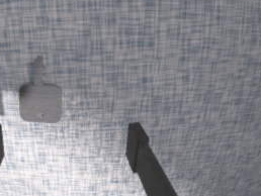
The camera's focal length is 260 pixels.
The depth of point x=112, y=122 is 7.0in.
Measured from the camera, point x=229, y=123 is 7.8in away.
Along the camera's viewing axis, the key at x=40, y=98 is 6.1in out.
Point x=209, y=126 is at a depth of 7.7in.
